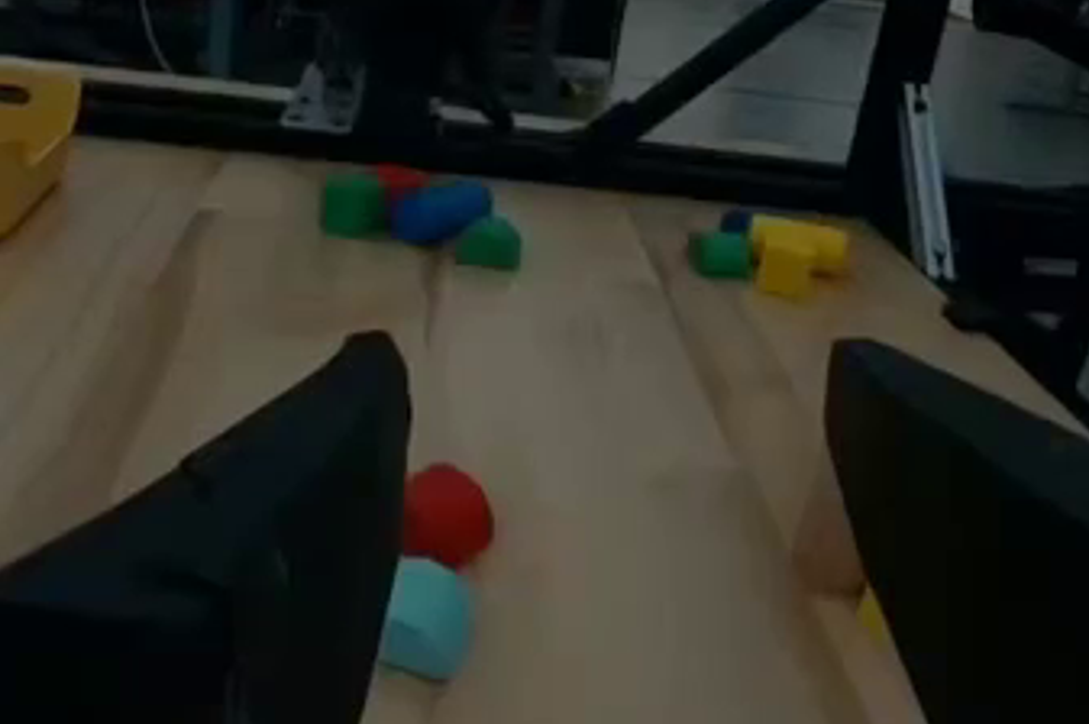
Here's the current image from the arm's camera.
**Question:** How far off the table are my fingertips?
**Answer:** The tips are 193 mm up.

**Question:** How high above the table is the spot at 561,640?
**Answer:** Its height is 0 mm.

